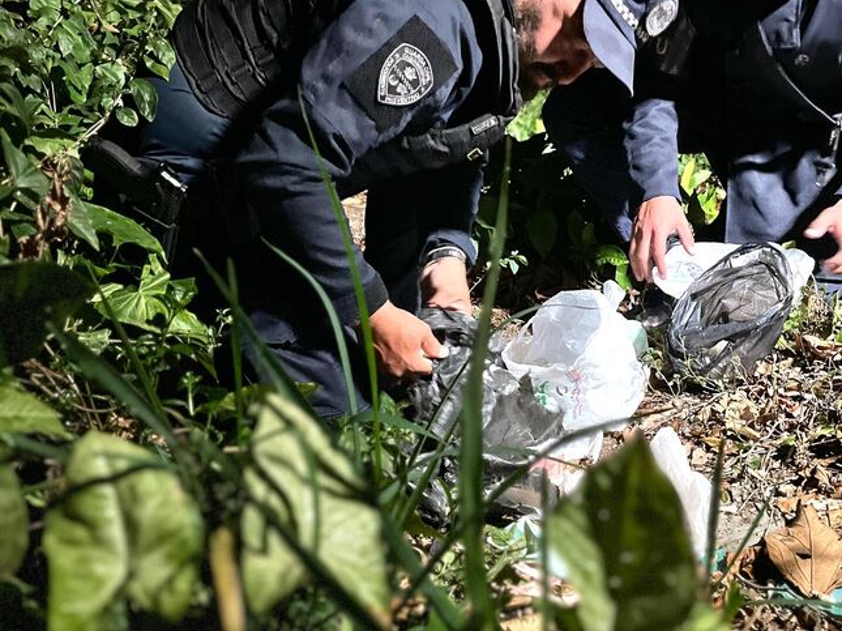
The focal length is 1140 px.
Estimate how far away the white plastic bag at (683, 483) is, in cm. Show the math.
Opposite edges: (656, 432), (706, 552)
Physical span ~ 29.9 cm
Span in the image = sqrt((706 - 656)**2 + (552 - 432)**2) = 130 px
Depth = focal length * physical span / span in the image = 1140 * 29.9 / 130 = 262.2 cm
